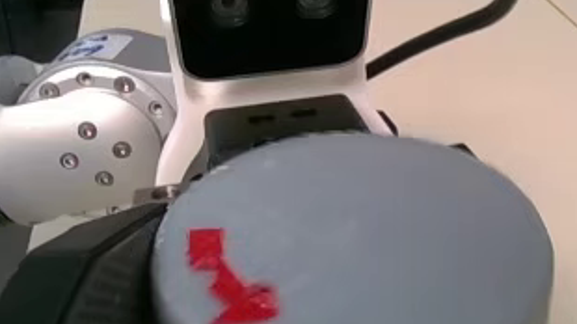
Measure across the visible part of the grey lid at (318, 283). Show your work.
Real size ≈ 4.4 cm
Edge pixels: (153, 283), (550, 283)
Size in pixels = 550 − 153 = 397 px
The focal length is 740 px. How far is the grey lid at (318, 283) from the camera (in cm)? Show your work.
Distance = focal length × real size ÷ size in pixels = 740 × 4.4 ÷ 397 = 8.2 cm
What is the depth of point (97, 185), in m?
0.241
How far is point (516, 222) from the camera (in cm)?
8.8
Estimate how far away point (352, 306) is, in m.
0.076
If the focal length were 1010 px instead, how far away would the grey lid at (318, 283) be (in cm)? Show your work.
Distance = focal length × real size ÷ size in pixels = 1010 × 4.4 ÷ 397 = 11.2 cm
